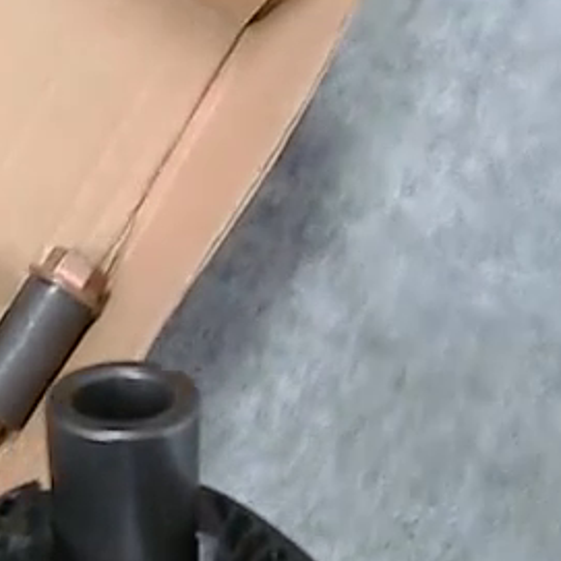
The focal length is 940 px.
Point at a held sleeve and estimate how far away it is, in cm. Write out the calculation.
Pixel: (125, 508)
Edge pixels: (50, 519), (198, 506)
Size in pixels = sqrt((198 - 50)**2 + (519 - 506)**2) = 149 px
Actual size ~ 2.0 cm
Depth = focal length * actual size / size in pixels = 940 * 2.0 / 149 = 12.6 cm
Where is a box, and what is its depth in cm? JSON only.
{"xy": [216, 135], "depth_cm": 22.2}
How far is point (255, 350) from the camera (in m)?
0.251
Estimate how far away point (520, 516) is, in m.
0.275
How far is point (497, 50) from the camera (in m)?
0.266
